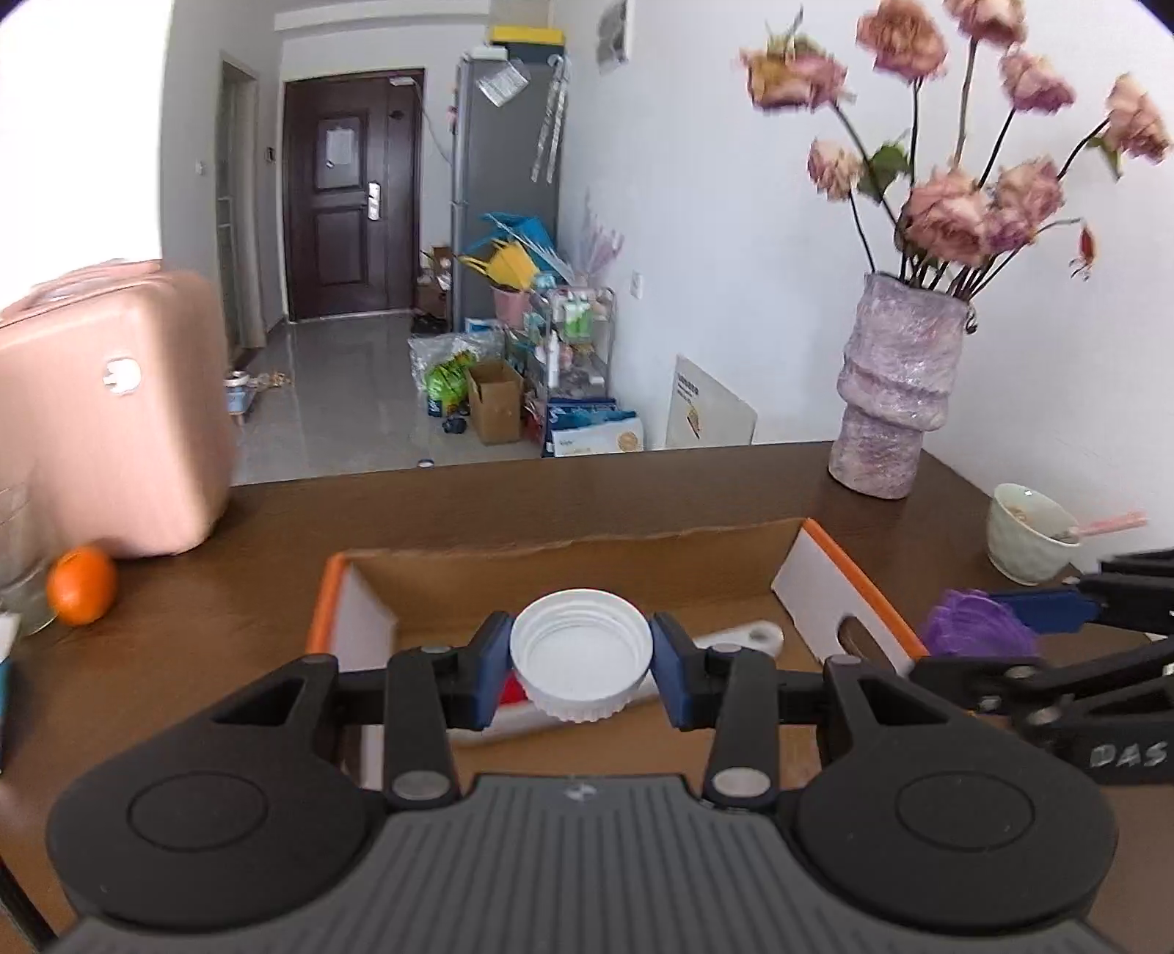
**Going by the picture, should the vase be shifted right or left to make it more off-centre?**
right

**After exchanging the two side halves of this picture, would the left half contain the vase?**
yes

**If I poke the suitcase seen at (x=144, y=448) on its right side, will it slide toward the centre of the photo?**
no

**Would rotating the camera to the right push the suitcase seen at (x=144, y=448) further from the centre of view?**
yes

